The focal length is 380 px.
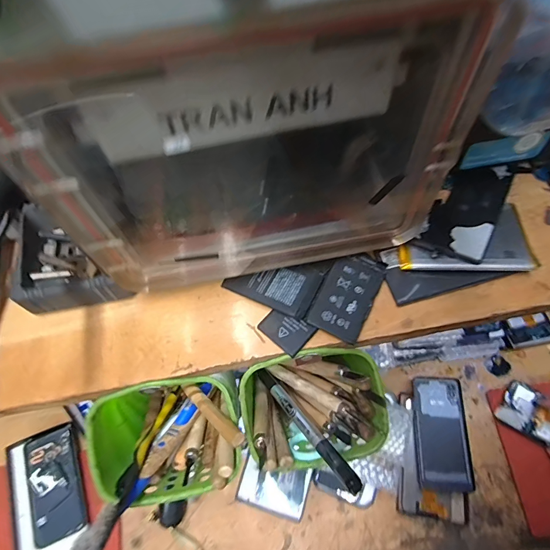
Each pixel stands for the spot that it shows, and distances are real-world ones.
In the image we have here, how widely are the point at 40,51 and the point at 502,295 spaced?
28.9 centimetres

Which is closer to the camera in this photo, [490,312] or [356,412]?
[490,312]

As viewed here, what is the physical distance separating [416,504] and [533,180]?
0.45 metres

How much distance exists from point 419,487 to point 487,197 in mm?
434

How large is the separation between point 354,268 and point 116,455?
0.759 feet

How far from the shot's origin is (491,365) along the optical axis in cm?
60.7

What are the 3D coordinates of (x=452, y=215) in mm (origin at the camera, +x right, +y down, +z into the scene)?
(135, -45, 284)

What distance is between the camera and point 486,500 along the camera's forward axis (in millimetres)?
521

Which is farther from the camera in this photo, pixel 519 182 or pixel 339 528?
pixel 339 528

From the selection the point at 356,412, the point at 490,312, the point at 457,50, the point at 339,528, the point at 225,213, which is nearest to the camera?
the point at 457,50

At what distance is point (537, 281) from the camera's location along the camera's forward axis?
0.27 metres

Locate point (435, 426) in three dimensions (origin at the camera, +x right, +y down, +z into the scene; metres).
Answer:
(0.245, 0.231, 0.560)

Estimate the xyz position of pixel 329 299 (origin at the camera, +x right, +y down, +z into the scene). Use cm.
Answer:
(3.8, 1.8, 26.3)

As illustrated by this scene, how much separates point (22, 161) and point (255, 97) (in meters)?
0.10

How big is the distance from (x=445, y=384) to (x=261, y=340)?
0.45 meters

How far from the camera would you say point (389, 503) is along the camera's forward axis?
0.53m

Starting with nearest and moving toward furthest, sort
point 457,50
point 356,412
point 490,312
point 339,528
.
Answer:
1. point 457,50
2. point 490,312
3. point 356,412
4. point 339,528

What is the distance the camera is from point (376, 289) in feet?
0.88

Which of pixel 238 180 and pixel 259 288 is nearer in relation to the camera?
pixel 259 288

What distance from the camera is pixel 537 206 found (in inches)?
11.58

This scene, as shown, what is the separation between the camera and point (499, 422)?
1.849 ft

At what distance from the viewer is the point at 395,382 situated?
2.007ft

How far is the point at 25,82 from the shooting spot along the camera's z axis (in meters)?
0.13
